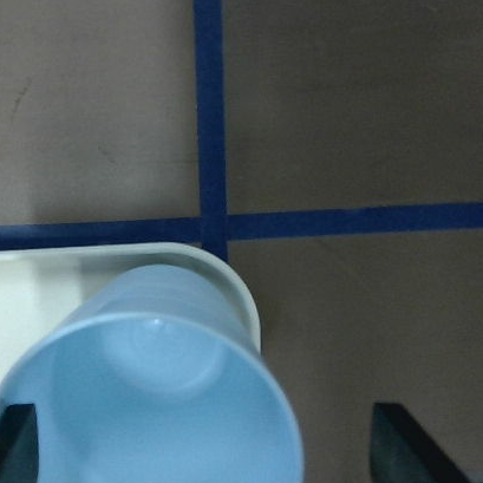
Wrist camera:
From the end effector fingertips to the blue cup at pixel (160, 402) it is 5.3 centimeters.
